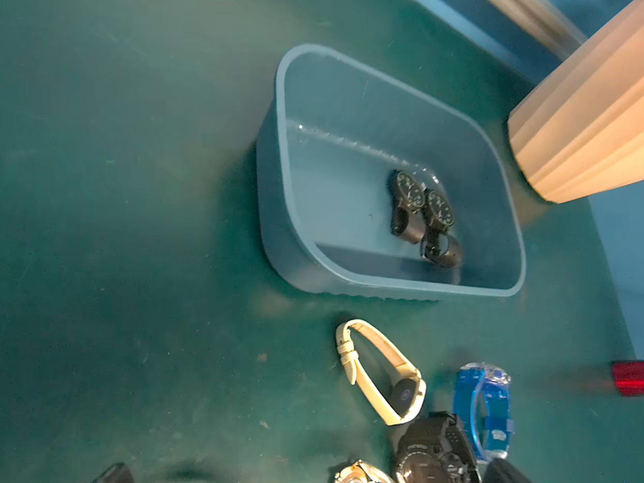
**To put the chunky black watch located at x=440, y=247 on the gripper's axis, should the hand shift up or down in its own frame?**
Down

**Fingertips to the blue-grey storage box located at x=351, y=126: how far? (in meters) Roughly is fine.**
0.27 meters

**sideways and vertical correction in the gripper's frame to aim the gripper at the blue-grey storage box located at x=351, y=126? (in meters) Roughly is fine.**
0.04 meters right, 0.05 meters up

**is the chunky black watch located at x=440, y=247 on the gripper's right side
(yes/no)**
Yes

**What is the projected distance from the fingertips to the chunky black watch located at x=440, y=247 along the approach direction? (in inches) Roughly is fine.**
9 inches

